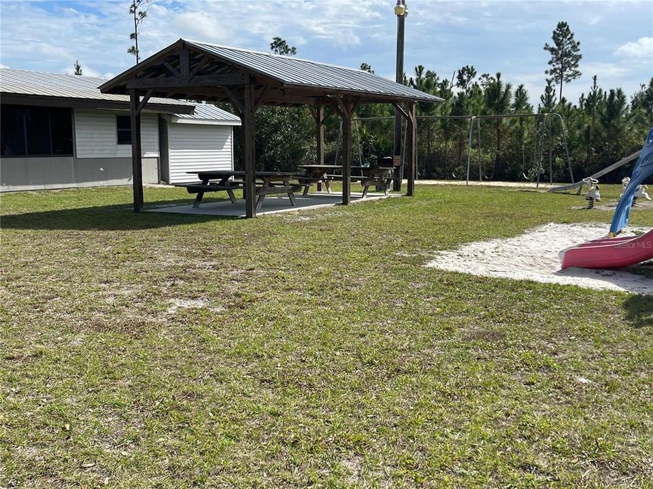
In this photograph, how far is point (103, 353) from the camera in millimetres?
3795

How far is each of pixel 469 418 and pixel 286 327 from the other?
1696 millimetres

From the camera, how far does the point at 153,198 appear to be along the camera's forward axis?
14.2 m

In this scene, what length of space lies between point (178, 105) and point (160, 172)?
83.3 inches

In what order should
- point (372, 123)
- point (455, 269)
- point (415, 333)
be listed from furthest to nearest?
point (372, 123)
point (455, 269)
point (415, 333)

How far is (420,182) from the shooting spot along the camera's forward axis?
21.0 m

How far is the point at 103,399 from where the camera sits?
3145mm

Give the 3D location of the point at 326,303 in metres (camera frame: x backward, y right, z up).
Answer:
(-4.97, 0.00, -0.46)

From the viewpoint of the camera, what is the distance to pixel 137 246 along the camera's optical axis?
24.8 feet

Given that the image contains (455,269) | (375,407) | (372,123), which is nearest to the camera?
(375,407)

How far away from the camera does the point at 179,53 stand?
35.1 feet

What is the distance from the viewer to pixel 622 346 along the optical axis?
3.96 metres

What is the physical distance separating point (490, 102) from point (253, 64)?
1427 cm

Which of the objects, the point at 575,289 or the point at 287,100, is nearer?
the point at 575,289

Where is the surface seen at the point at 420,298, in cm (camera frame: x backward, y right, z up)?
(-516, 75, -44)

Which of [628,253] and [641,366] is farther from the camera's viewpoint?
[628,253]

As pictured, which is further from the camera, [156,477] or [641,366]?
[641,366]

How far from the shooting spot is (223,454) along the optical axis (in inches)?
104

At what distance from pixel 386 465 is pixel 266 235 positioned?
609cm

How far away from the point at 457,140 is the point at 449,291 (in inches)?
738

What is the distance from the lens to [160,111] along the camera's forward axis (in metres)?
18.1

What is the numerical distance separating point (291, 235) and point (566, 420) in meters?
5.87

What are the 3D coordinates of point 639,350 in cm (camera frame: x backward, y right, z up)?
(-387, 190, -64)
